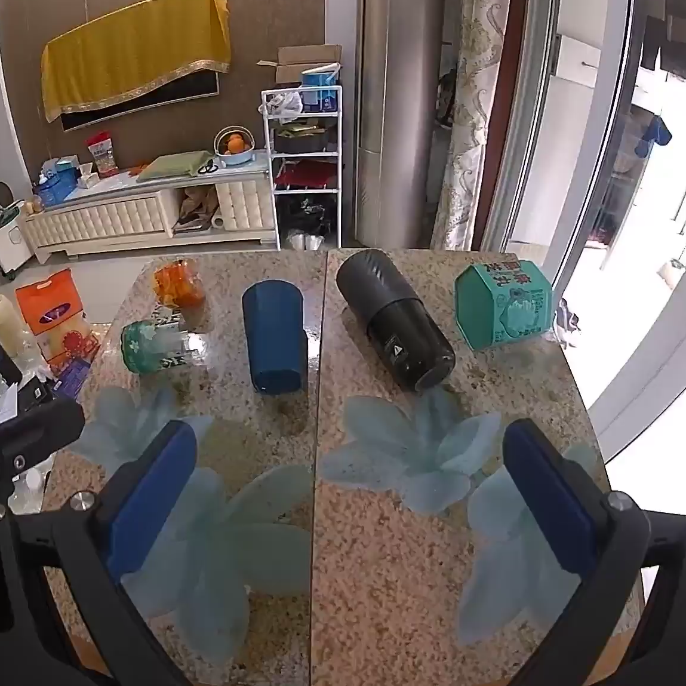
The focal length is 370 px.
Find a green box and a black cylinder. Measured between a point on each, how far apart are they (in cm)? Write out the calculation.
Green box: at (502, 300), depth ≈ 37.4 cm
Black cylinder: at (409, 343), depth ≈ 37.0 cm
Gap across the image ≈ 11.4 cm
Depth gap = 37.4 - 37.0 = 0.4 cm
Total distance = sqrt(gap across the image^2 + depth gap^2) = sqrt(11.4^2 + 0.4^2) = 11.4 cm
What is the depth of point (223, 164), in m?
1.62
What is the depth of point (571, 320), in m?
1.26
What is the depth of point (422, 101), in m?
1.31
